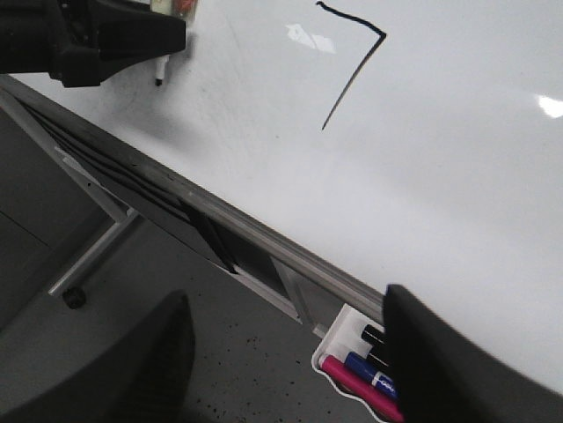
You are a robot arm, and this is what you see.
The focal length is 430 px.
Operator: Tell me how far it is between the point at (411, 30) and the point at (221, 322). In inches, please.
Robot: My estimate is 42.8 in.
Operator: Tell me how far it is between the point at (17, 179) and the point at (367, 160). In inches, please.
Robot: My estimate is 42.7 in.
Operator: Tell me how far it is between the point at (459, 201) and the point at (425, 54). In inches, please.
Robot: My estimate is 3.3 in.
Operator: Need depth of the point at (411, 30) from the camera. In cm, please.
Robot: Its depth is about 23.7 cm.
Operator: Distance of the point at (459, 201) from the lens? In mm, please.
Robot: Looks like 242 mm.
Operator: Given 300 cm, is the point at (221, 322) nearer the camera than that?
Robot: Yes.
